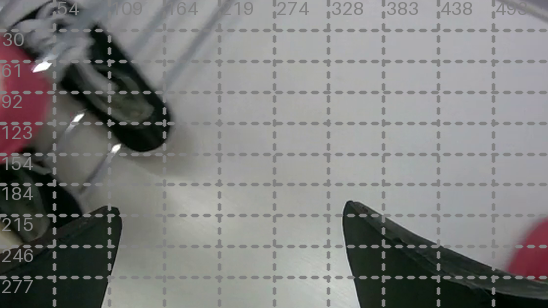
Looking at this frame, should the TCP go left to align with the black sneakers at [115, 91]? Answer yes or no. yes
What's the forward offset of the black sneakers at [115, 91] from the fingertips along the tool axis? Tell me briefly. About 22.2 centimeters along the axis.
